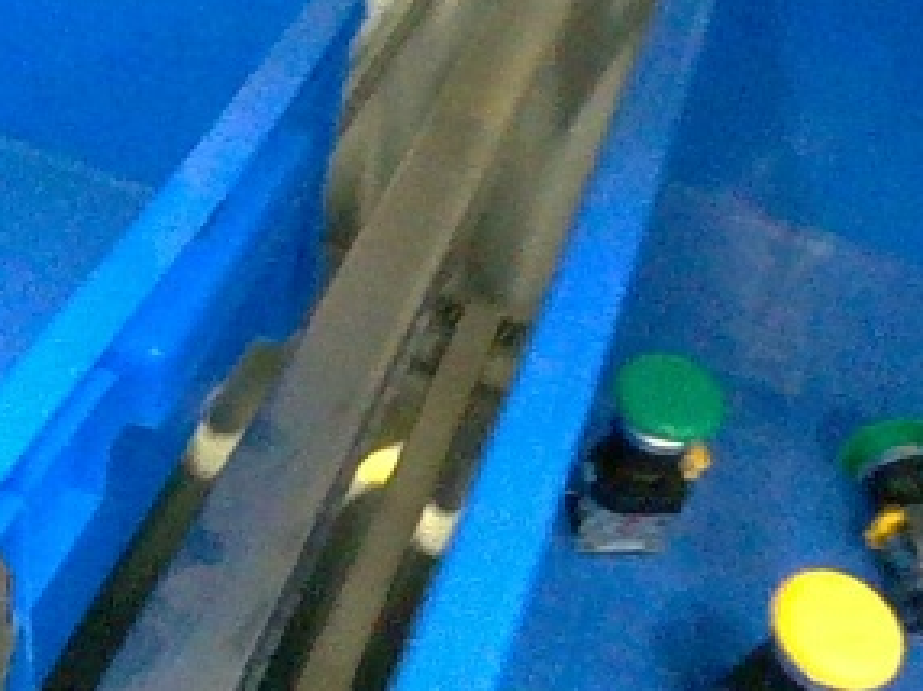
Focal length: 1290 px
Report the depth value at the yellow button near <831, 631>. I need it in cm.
The estimated depth of the yellow button near <831, 631> from the camera is 38.6cm.
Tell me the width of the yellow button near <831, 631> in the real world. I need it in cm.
Side to side, the width of the yellow button near <831, 631> is about 4.2cm.
